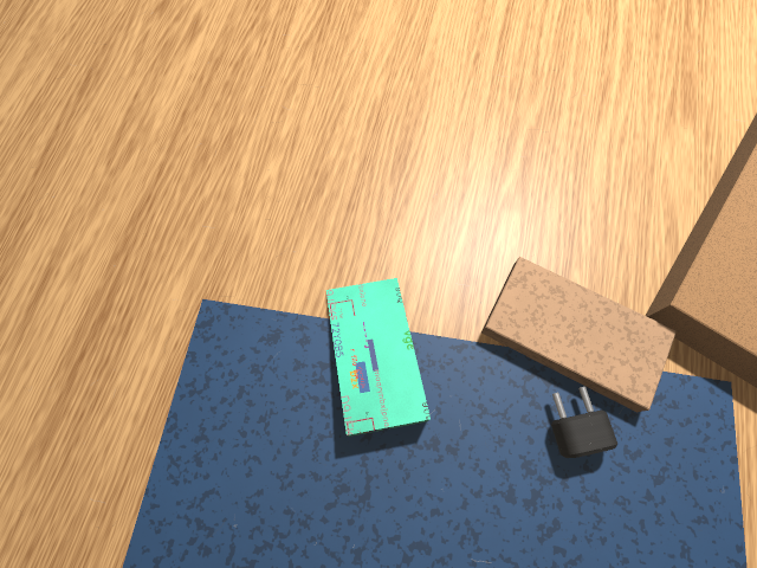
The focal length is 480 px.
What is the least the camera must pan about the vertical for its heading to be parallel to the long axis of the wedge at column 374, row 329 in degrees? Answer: 10°
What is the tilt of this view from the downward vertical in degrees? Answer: 20°
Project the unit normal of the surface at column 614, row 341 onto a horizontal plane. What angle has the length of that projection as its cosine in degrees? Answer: 90°
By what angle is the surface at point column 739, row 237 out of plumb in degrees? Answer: 90°
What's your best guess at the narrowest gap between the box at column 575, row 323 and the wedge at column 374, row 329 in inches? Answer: 2 inches
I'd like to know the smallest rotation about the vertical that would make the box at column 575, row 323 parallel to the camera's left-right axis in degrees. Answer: 28°
